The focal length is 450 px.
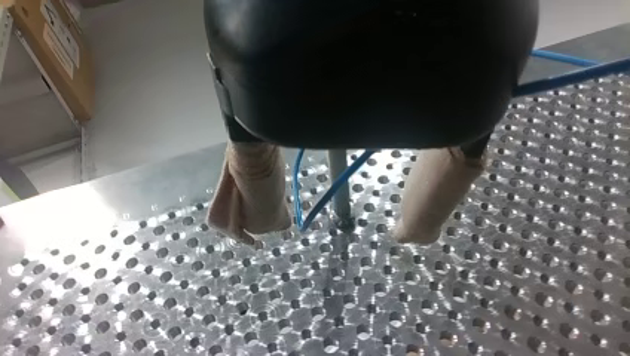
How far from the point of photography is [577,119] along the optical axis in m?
0.349

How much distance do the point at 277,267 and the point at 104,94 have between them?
159.9 cm

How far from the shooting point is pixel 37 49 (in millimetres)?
1279

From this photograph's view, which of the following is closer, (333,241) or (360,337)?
(360,337)

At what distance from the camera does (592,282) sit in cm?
25.7

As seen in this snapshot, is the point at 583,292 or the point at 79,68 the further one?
the point at 79,68

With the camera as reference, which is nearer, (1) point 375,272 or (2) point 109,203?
(1) point 375,272

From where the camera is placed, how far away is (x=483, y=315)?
0.823 feet

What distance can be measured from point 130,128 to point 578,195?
1457 mm

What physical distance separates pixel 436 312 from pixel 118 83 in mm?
1703

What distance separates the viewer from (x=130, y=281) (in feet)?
0.943

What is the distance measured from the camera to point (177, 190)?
338 mm

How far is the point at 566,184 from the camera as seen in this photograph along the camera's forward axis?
12.10 inches

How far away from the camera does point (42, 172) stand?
1.398m

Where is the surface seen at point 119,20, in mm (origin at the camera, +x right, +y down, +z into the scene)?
(-900, -774, 2035)

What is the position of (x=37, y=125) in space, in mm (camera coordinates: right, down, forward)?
(-881, -208, 1413)

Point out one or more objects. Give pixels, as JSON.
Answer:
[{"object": "cable", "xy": [318, 205]}]

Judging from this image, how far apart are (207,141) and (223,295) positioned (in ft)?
3.986
